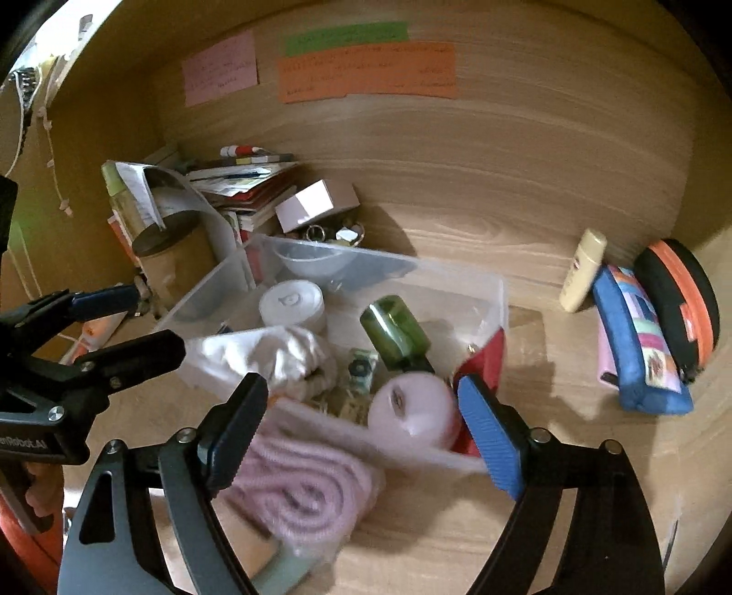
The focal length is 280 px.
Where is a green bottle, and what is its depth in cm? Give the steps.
Pixel: (395, 330)
Opposite edges: (377, 352), (420, 327)
Span in pixels = √((420 - 377)² + (352 - 327)²) = 50 px
Actual span ≈ 4.0 cm
Distance from the camera = focal length · actual span / span in pixels = 280 · 4.0 / 50 = 22.4 cm
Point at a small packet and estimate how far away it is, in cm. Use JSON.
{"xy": [359, 369], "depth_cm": 23.2}
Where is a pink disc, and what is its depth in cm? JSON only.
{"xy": [413, 405], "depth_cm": 16.0}
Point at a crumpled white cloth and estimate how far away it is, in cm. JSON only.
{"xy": [274, 355], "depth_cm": 18.6}
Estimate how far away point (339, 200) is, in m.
0.29
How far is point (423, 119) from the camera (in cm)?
24.7
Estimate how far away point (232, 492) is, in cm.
14.0
